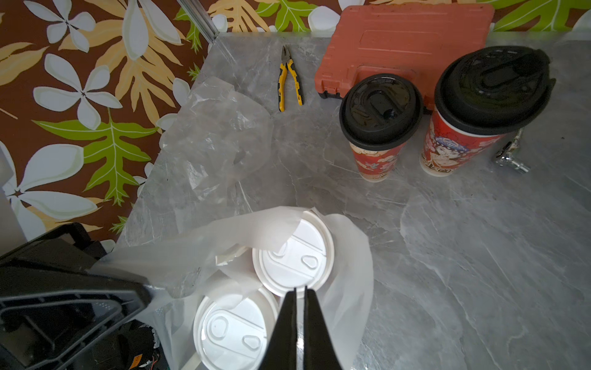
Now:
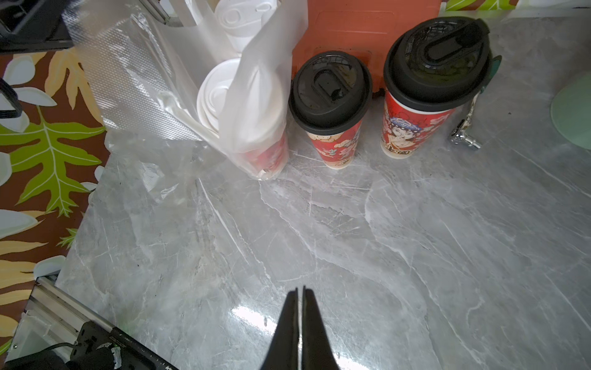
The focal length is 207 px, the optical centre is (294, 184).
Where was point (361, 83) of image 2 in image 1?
[413, 104]
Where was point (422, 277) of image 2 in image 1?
[459, 298]
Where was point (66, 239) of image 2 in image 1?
[116, 226]
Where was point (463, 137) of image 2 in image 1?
[509, 159]
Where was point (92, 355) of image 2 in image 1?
[135, 333]
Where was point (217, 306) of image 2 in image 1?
hidden
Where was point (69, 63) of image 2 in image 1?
[135, 72]
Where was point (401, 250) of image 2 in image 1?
[437, 268]
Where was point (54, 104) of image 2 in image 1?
[121, 106]
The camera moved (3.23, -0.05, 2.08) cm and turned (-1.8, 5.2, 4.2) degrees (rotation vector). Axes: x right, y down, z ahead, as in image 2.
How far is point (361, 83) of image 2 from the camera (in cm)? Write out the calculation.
In image 1: (413, 104)
Lens distortion: small, but non-square pixels can throw off triangulation
Depth by eye: about 19.8 cm
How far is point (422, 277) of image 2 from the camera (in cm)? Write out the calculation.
In image 1: (459, 298)
Lens distortion: small, but non-square pixels can throw off triangulation
Depth by eye: about 30.5 cm
